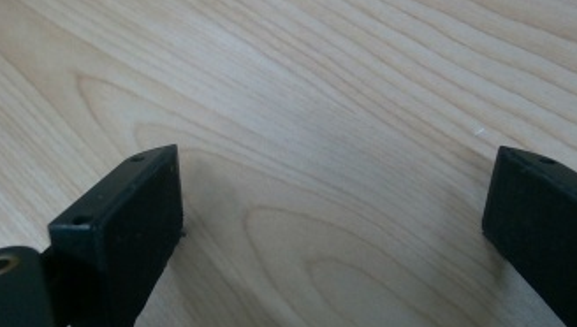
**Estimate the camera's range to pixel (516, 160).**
It's 79 mm away.

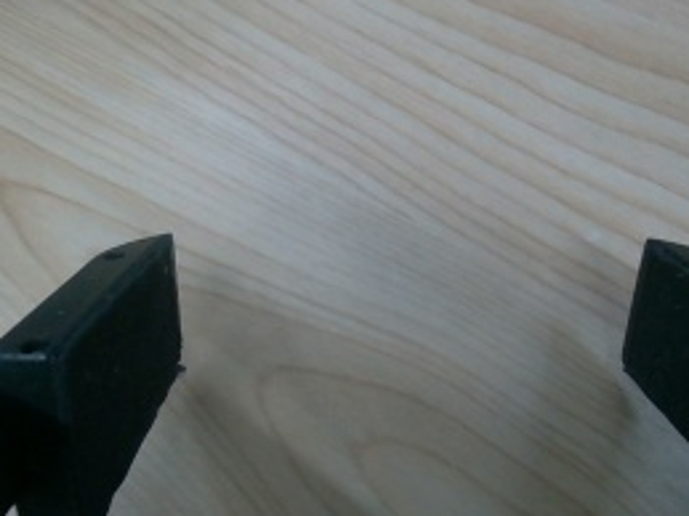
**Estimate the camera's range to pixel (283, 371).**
It's 110 mm away.

